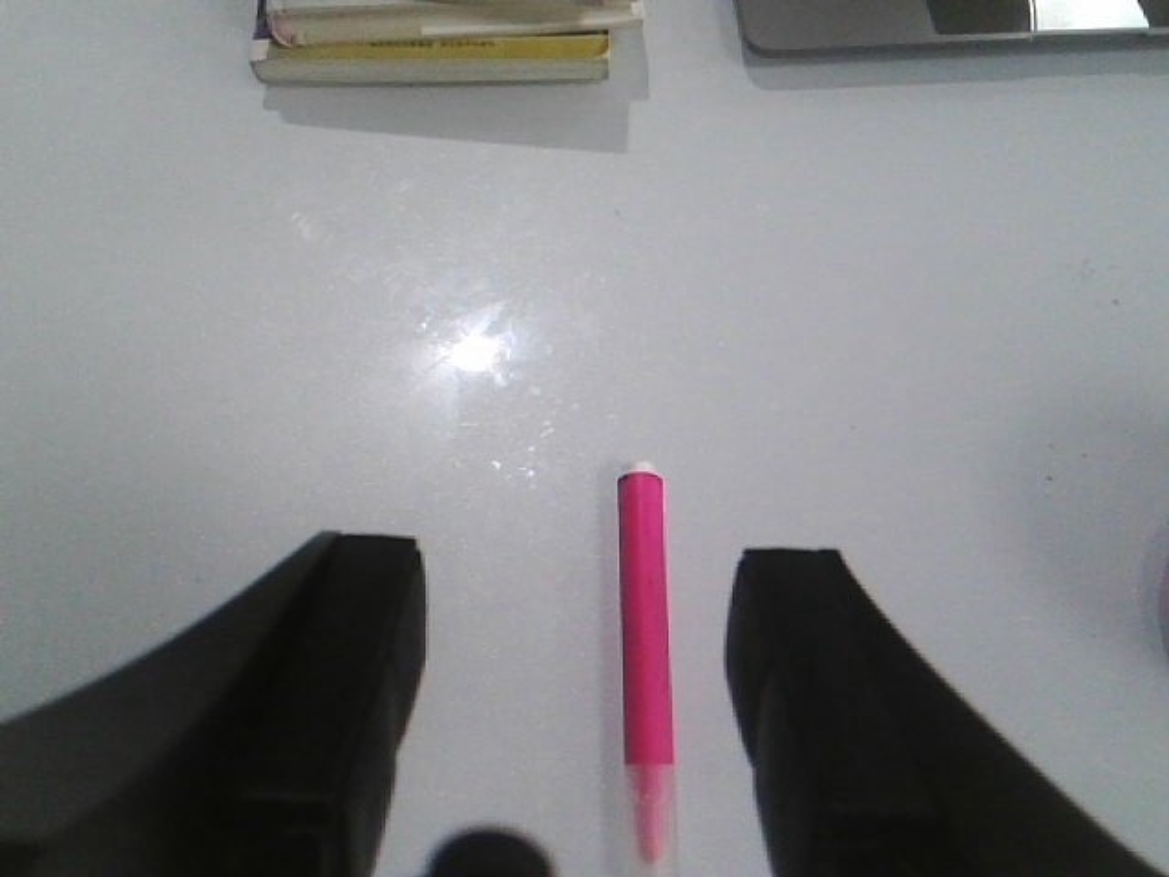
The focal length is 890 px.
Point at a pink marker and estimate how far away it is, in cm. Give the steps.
Location: (645, 622)
Edge pixels: (622, 667), (670, 666)
Size in the image = sqrt((670 - 622)^2 + (667 - 666)^2) = 48 px
Actual size: about 1.5 cm
Depth = focal length * actual size / size in the image = 890 * 1.5 / 48 = 27.8 cm
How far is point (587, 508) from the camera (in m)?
0.317
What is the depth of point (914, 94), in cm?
39.8
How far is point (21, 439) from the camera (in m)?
0.325
